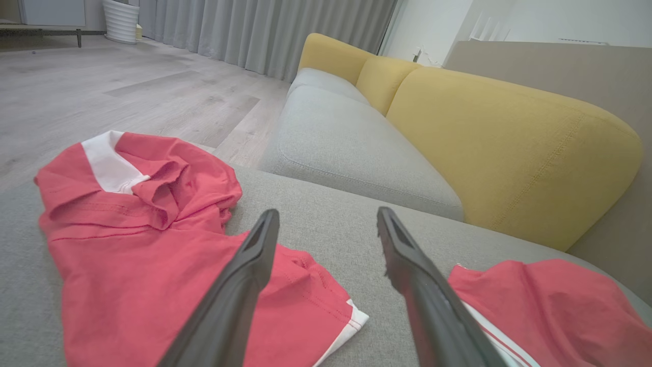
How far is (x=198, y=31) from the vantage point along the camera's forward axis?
3105 millimetres

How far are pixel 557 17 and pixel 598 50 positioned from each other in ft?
2.348

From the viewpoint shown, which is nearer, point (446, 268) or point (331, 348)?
point (331, 348)

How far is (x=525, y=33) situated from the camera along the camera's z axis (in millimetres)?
1405

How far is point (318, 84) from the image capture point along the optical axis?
1.610 meters

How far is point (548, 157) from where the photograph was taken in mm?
560

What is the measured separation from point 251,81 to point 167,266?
2.970 meters

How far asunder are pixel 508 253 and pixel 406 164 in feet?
1.179

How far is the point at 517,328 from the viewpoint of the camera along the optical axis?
0.812 ft

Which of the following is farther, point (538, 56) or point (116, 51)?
point (116, 51)

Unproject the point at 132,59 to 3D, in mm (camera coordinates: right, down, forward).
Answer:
(-1653, -1155, 2042)

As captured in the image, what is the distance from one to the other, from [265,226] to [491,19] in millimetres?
2109

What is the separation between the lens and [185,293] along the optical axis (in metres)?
0.174

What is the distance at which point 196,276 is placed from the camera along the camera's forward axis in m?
0.188

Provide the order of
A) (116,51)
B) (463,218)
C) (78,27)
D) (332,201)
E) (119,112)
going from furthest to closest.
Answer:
(116,51) → (78,27) → (119,112) → (463,218) → (332,201)

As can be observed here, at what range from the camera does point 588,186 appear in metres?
0.572

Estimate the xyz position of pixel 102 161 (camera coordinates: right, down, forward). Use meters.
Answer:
(-0.211, -0.032, 0.227)

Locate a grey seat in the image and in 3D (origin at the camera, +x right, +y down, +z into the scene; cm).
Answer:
(346,148), at (5.3, -12.5, 66.8)
